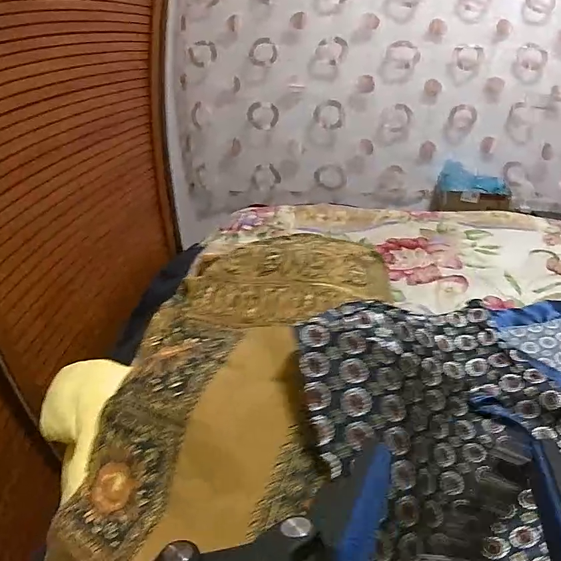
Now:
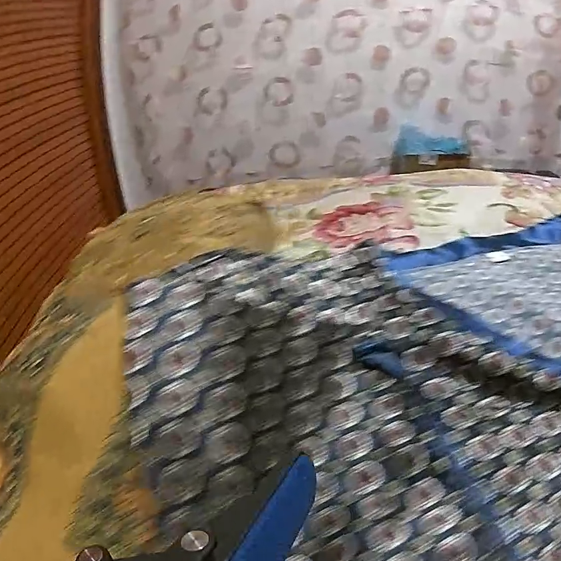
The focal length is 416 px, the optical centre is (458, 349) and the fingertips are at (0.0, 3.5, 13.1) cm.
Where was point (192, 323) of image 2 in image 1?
[362, 370]
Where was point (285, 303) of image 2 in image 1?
[417, 353]
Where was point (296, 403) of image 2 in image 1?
[437, 442]
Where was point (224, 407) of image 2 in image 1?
[397, 445]
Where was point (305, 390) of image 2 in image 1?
[442, 432]
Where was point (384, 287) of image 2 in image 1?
[497, 346]
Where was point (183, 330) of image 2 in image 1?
[356, 376]
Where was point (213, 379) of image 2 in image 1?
[386, 421]
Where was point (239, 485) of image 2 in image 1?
[413, 509]
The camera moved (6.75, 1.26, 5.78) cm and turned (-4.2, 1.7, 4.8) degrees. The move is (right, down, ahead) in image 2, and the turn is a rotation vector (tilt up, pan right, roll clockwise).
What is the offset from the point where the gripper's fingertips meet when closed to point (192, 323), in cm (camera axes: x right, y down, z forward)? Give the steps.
In image 1: (362, 370)
Lens distortion: too large to triangulate
Depth by eye: about 17.0 cm
Right of the camera: about -12.8 cm
Down from the camera: about -1.2 cm
From the fingertips = (right, down, depth) - fingertips = (-12.8, -1.2, 17.0) - (0.0, 3.5, 13.1) = (-12.8, -4.7, 3.9) cm
If I closed now, would that point be between the fingertips? no
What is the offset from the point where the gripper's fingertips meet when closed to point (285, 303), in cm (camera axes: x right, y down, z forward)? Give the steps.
In image 1: (417, 353)
Lens distortion: too large to triangulate
Depth by eye: about 22.9 cm
Right of the camera: about -10.2 cm
Down from the camera: about -2.7 cm
From the fingertips = (right, down, depth) - fingertips = (-10.2, -2.7, 22.9) - (0.0, 3.5, 13.1) = (-10.2, -6.2, 9.8) cm
If I closed now, would that point be between the fingertips? no
